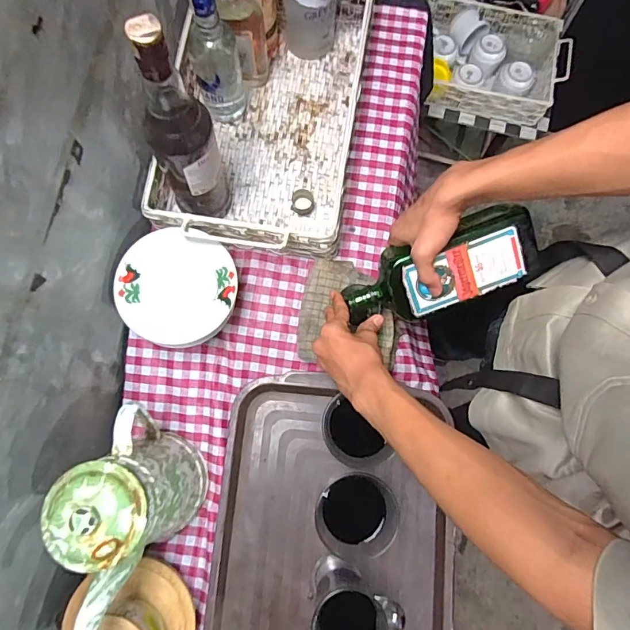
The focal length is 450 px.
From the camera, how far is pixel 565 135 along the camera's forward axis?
390 mm

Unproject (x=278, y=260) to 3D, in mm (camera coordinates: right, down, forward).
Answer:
(-52, -78, 636)

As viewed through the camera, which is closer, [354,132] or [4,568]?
[4,568]

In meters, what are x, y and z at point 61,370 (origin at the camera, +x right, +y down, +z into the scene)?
(-0.281, 0.061, 0.495)

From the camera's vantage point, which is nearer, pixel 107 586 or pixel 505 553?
pixel 505 553

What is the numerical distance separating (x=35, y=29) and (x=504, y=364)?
547 millimetres

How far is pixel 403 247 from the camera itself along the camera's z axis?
1.769 feet

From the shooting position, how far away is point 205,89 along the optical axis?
61.7 centimetres

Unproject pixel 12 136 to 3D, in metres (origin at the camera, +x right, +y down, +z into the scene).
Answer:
(-0.254, -0.150, 0.375)

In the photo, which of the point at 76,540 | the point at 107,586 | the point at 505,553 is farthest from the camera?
the point at 107,586

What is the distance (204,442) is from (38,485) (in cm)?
19.7

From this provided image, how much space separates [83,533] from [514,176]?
1.675 ft

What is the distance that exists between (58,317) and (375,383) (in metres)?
0.342

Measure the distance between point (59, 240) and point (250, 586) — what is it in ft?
1.575

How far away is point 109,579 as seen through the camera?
452 millimetres

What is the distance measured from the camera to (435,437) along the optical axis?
1.226 ft

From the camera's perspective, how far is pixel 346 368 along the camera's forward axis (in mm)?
481

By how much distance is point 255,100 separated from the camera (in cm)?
69.0

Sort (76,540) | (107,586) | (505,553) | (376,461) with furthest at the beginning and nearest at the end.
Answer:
(376,461)
(107,586)
(76,540)
(505,553)

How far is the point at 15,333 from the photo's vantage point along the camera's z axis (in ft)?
1.367

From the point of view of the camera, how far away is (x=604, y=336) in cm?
35.1

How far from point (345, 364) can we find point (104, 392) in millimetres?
335

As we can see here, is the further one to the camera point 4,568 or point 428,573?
point 428,573
